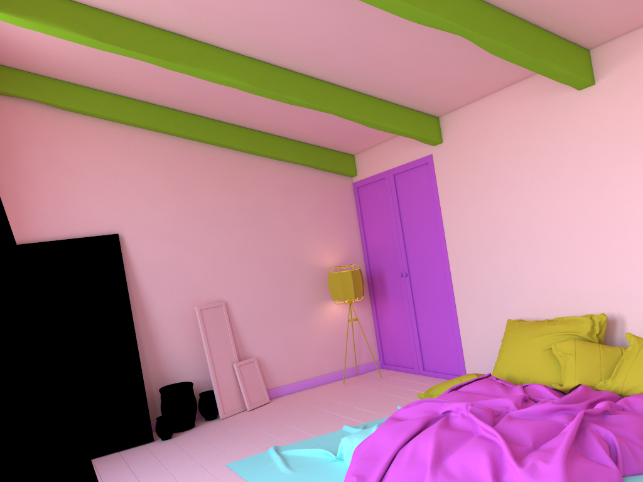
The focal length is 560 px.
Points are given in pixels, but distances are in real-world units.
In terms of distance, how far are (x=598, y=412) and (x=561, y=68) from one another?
8.43ft

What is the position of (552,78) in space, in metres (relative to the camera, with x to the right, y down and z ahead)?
(1.83, -1.34, 4.41)

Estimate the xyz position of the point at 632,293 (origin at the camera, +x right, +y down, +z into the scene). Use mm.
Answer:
(2454, 363, 4400)

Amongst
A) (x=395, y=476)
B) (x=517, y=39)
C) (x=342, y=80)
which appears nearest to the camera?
(x=395, y=476)

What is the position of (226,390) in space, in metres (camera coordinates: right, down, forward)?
(-1.07, 1.62, 6.32)

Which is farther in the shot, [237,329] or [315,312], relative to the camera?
[315,312]

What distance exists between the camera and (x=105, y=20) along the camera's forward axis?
445 centimetres

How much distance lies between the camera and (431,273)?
651cm

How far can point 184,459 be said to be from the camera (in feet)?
16.4

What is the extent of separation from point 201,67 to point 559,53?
2.91 meters

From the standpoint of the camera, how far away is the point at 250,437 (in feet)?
17.6

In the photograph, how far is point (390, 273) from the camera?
719cm

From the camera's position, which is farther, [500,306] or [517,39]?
[500,306]

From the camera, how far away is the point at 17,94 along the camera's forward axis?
5.68 metres

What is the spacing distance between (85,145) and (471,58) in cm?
410

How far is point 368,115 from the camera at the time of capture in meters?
5.61

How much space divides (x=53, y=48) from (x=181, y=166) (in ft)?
6.06

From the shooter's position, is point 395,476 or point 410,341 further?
point 410,341

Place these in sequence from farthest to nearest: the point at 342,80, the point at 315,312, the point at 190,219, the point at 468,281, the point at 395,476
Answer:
1. the point at 315,312
2. the point at 190,219
3. the point at 468,281
4. the point at 342,80
5. the point at 395,476

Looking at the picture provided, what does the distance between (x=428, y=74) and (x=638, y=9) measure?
1.73 metres

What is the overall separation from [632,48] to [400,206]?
317 cm

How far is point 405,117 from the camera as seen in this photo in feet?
19.1

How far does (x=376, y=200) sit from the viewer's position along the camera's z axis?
728 centimetres
